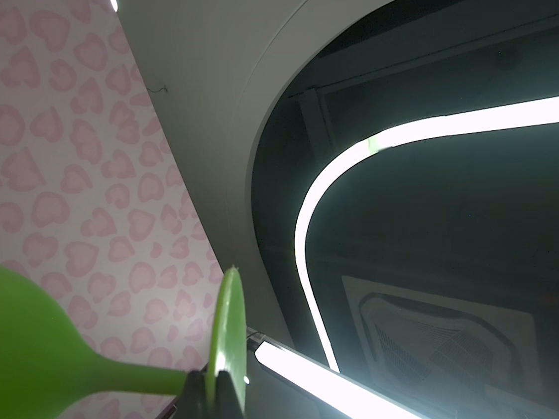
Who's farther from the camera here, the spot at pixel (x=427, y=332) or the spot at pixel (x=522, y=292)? The spot at pixel (x=427, y=332).
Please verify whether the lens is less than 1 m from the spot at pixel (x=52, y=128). Yes.
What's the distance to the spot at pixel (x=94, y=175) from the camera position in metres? 0.66 m.
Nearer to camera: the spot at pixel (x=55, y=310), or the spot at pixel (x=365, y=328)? The spot at pixel (x=55, y=310).
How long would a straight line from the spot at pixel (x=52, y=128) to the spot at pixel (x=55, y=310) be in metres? 0.62 m.
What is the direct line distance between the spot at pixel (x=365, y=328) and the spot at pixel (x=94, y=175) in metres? 2.31 m.
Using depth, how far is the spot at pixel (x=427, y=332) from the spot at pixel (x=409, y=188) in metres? 0.83 m.
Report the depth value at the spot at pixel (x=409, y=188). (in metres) 2.06 m.
